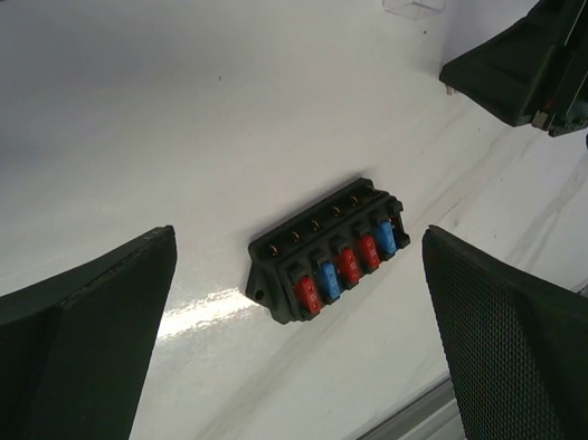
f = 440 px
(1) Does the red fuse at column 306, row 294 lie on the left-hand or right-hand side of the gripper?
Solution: right
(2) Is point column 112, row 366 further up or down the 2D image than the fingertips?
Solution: down
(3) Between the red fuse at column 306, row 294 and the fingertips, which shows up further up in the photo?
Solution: the fingertips
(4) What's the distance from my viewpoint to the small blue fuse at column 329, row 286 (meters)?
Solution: 0.227m
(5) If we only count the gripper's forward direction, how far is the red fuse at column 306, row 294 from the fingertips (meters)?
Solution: 0.014m
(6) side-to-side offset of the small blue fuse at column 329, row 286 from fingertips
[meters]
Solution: 0.022m to the right
